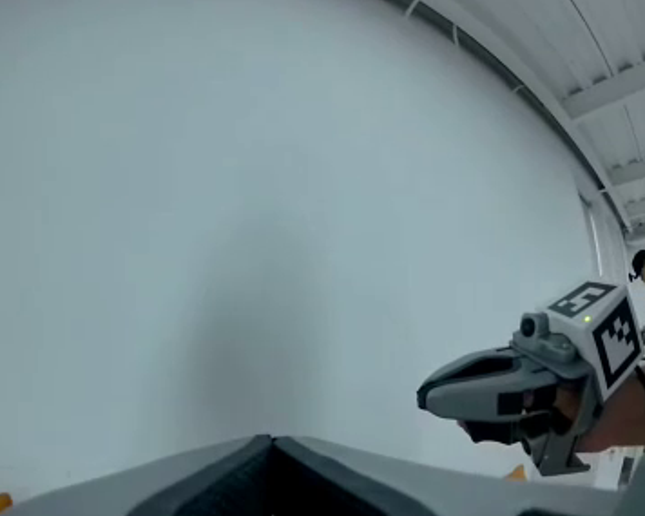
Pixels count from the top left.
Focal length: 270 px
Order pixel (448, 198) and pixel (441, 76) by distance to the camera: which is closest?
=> pixel (448, 198)
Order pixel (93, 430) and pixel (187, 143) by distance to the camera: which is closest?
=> pixel (93, 430)
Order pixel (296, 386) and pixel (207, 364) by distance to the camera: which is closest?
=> pixel (207, 364)
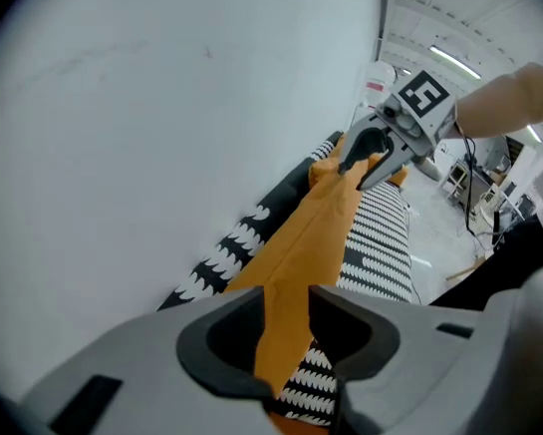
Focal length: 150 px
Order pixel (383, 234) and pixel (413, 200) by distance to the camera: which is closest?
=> pixel (383, 234)
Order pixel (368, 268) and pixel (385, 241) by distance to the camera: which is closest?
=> pixel (368, 268)
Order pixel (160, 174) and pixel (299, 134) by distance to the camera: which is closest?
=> pixel (160, 174)
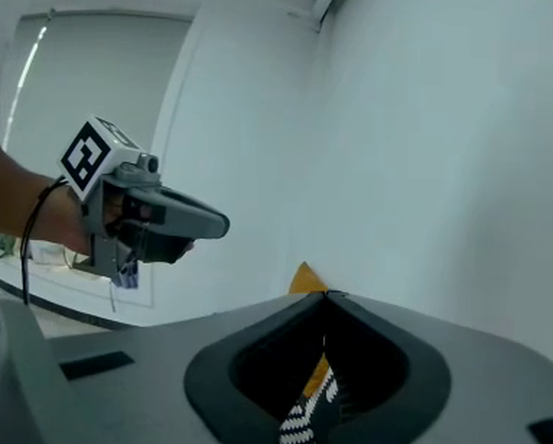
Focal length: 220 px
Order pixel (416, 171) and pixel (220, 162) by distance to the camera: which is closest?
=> pixel (416, 171)
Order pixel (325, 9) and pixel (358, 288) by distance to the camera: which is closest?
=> pixel (358, 288)
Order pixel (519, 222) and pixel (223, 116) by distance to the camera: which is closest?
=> pixel (519, 222)
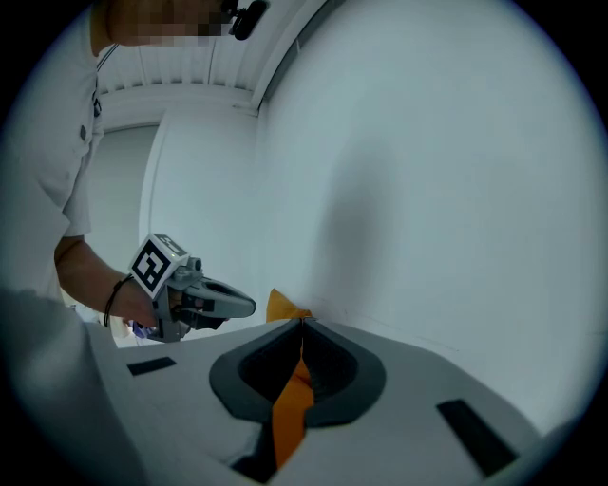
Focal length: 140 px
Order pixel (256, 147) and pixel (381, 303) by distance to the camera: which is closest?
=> pixel (381, 303)
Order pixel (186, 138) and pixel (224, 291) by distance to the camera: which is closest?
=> pixel (224, 291)
